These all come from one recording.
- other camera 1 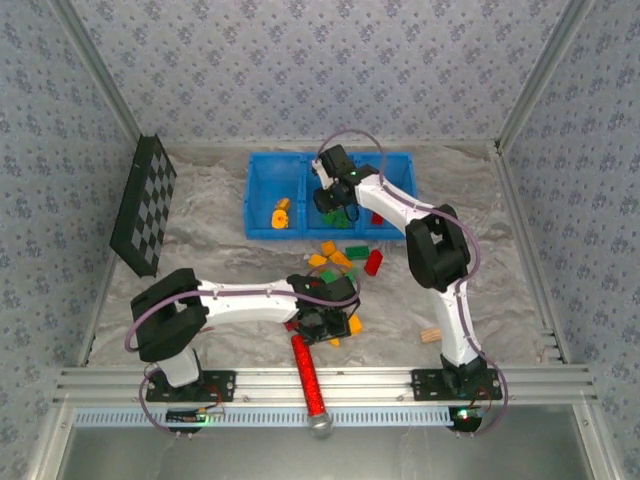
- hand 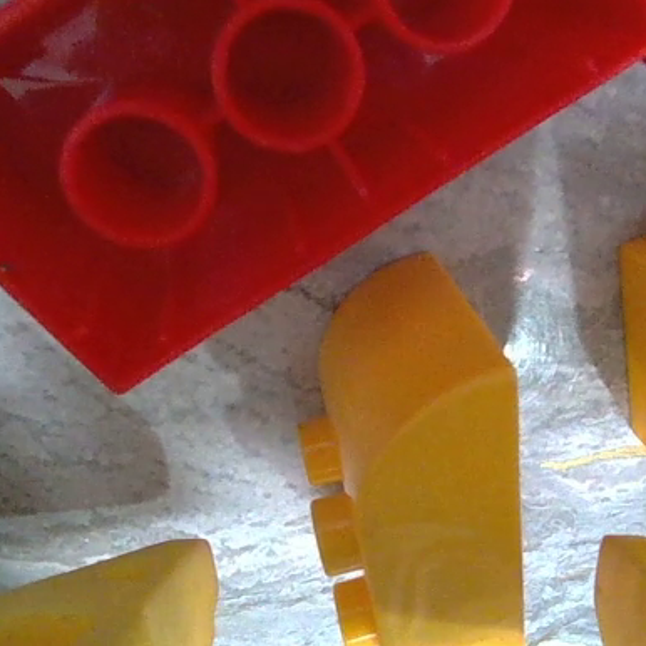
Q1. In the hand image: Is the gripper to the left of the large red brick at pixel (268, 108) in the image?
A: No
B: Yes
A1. A: No

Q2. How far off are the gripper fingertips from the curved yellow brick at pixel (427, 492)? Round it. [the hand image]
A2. 0.03m

